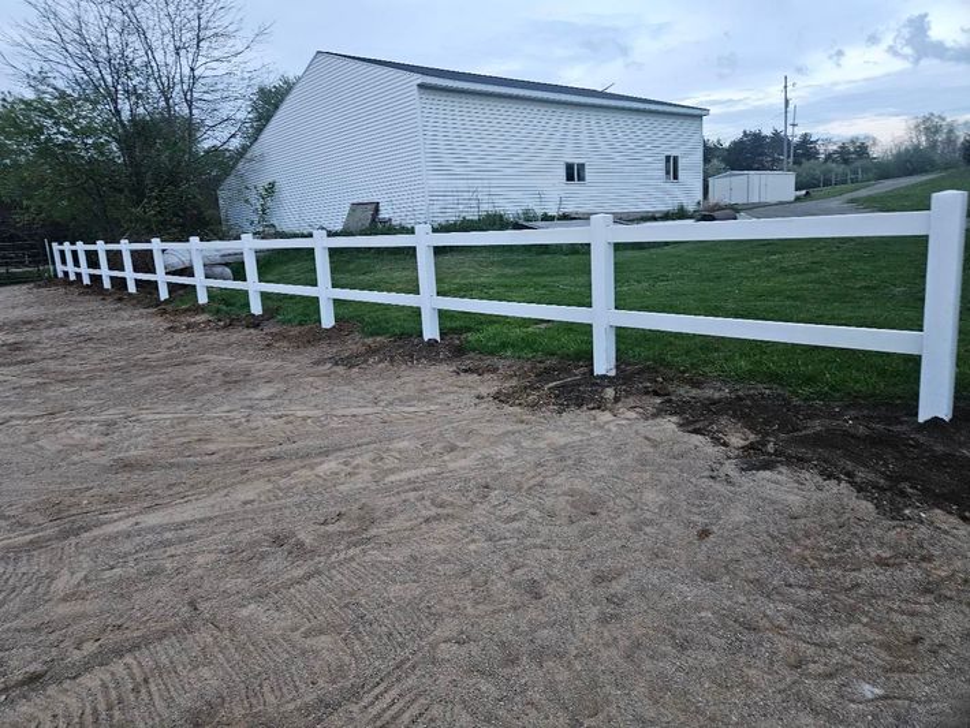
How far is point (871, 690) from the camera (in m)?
2.14
